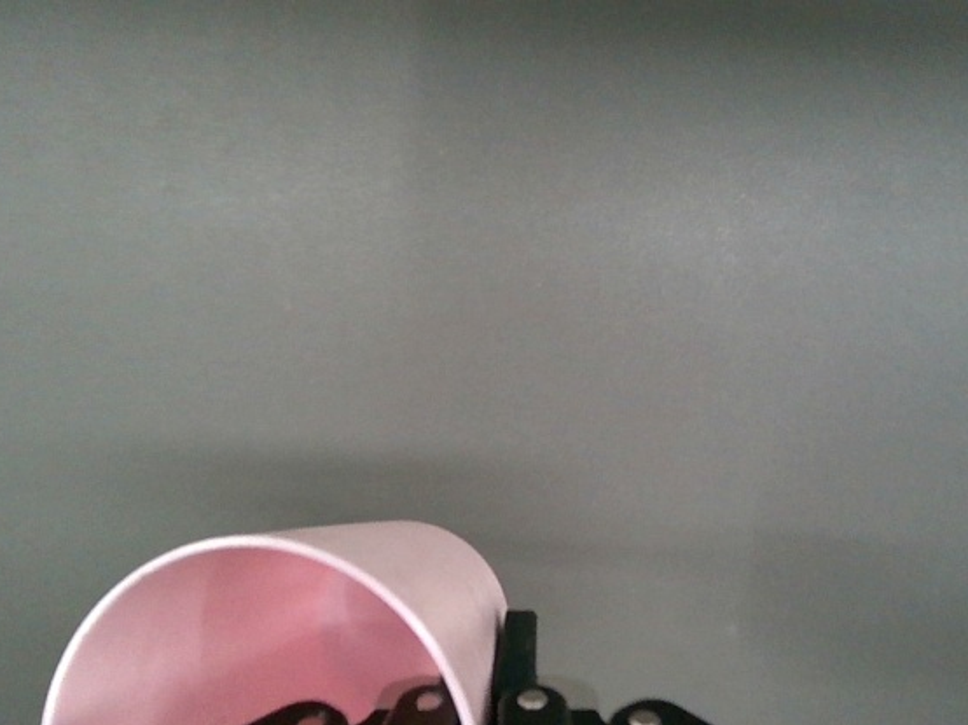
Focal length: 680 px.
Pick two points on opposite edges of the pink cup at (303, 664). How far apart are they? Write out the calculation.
Actual size ≈ 9.0 cm
Opposite edges: (52, 680), (493, 653)
Size in the image = √((493 − 52)² + (680 − 653)²) = 442 px
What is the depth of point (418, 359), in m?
0.378
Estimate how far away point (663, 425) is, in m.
0.373
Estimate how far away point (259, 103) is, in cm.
36.5
